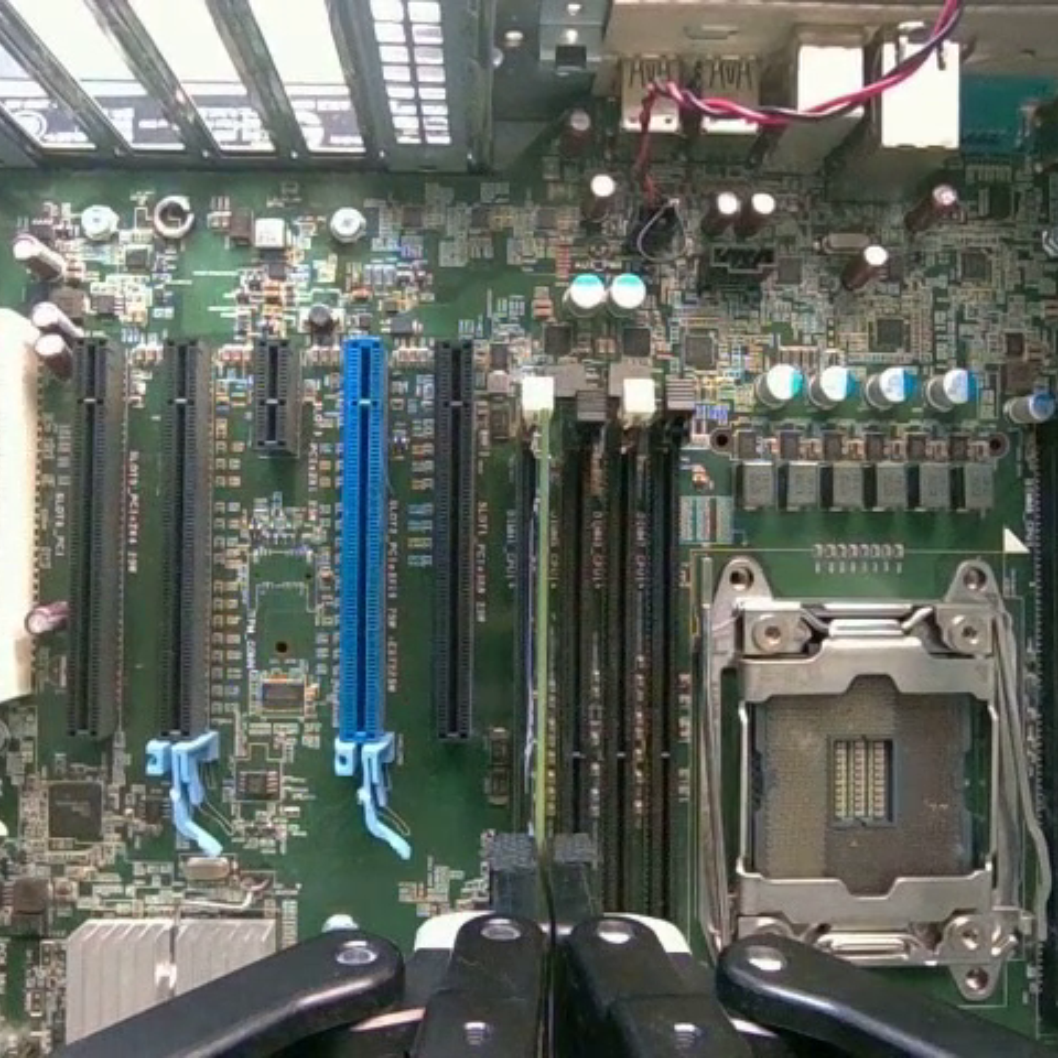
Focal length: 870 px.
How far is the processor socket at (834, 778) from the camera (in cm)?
21.0
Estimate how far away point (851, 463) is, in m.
0.20
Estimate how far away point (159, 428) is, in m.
0.20
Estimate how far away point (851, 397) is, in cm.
20.8
